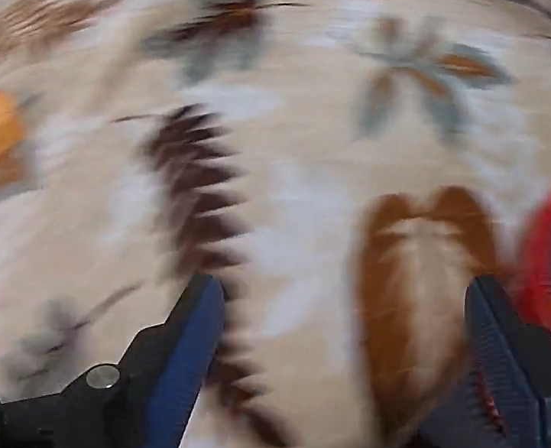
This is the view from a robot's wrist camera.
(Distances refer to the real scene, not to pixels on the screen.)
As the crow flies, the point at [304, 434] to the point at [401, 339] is 0.073 m.
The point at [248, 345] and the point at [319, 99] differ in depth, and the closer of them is the point at [248, 345].
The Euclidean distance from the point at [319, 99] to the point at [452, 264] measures 0.151 m.
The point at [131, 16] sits 0.399 m from the camera.
